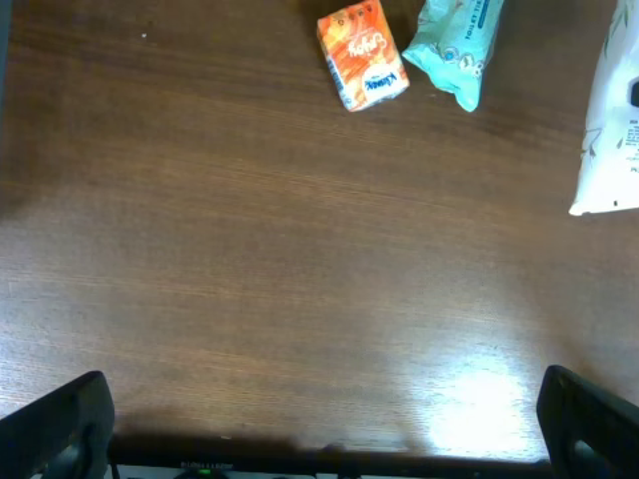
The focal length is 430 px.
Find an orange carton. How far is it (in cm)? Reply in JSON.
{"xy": [356, 37], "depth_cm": 34.0}
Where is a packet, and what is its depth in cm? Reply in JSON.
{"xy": [450, 51], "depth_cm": 33.6}
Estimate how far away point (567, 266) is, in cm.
42.7
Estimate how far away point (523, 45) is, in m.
0.39
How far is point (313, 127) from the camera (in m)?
0.37
